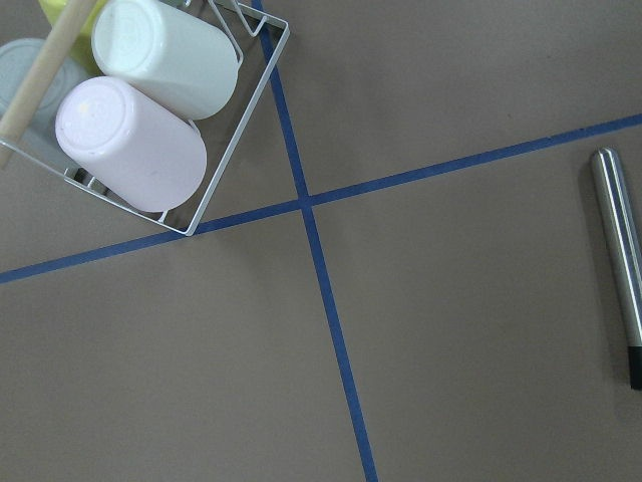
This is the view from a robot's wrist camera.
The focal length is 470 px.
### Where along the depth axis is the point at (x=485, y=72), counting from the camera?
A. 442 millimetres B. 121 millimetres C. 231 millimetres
A.

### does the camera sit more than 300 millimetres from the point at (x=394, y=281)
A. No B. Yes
B.

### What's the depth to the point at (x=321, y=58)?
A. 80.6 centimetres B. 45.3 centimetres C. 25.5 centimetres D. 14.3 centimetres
B.

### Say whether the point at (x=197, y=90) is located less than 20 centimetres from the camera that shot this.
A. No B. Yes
A.

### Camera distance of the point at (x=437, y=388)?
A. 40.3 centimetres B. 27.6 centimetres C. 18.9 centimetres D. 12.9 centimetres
A.

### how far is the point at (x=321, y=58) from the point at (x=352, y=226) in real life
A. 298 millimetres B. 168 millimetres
B.

